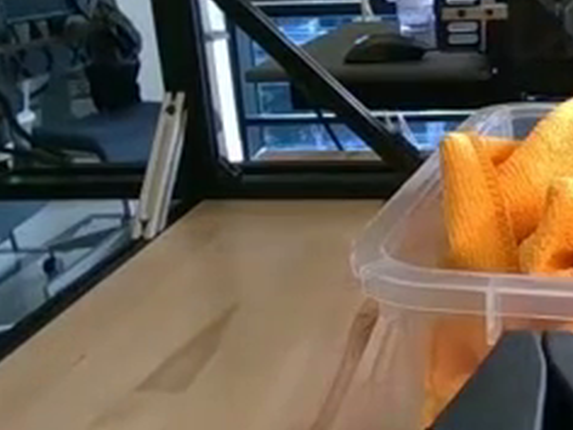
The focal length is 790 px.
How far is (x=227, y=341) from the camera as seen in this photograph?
0.54m

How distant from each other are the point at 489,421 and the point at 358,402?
0.38 metres

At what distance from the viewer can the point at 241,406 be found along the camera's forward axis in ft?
1.50

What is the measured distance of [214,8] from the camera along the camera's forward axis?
814mm

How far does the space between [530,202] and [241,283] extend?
1.237 feet

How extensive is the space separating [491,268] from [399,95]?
2.921 ft

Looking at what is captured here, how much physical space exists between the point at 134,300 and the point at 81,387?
0.12m

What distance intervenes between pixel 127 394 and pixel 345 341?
0.13m

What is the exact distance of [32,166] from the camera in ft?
3.09

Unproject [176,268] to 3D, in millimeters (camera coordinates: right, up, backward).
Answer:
(-83, -43, -668)

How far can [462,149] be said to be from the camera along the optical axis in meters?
0.29

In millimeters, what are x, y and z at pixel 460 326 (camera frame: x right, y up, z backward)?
(51, -33, -227)

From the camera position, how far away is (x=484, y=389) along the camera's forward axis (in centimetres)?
8.2

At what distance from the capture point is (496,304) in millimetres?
215

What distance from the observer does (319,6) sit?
389.4 cm

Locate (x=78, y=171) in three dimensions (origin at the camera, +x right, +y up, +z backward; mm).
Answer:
(-213, 46, -918)

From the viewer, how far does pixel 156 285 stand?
0.64 m
